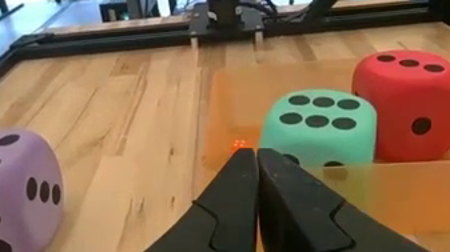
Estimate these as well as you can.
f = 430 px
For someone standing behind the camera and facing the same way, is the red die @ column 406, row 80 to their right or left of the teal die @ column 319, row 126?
right
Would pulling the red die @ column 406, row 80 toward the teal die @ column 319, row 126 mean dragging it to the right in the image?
no
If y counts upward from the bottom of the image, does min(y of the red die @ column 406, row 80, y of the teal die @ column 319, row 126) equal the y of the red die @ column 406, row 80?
no
